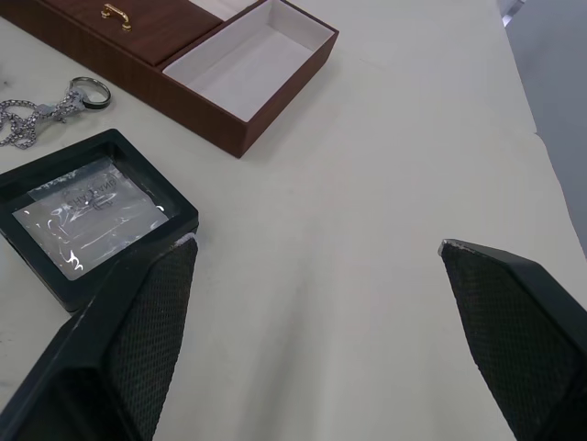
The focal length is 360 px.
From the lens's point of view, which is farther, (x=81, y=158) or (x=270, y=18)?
(x=270, y=18)

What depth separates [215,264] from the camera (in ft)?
0.591

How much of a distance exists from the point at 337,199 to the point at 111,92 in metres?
0.156

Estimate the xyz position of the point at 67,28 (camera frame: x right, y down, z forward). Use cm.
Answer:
(-13.4, -11.2, 21.0)

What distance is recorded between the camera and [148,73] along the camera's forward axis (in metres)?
0.207

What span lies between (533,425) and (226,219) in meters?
0.158

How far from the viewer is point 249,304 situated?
174mm

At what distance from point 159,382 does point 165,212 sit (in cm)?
11.9

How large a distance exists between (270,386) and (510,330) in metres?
0.112

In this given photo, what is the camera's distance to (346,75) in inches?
12.48

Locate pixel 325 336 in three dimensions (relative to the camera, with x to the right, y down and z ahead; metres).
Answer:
(0.015, 0.058, 0.176)

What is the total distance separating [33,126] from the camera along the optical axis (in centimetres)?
18.5

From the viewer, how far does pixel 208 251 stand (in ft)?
0.600

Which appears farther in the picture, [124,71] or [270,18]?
[270,18]

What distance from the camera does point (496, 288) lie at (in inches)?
3.02

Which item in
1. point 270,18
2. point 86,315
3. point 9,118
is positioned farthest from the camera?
point 270,18

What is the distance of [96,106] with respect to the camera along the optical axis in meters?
0.207

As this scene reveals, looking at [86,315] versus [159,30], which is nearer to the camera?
[86,315]

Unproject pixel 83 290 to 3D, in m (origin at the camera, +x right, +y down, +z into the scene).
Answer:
(-0.084, 0.029, 0.142)

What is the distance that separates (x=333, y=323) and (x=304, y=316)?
0.050ft

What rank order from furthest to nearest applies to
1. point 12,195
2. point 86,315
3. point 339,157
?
point 339,157 → point 12,195 → point 86,315

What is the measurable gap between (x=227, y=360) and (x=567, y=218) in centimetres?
28.8

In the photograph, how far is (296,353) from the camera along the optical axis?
16.8 centimetres
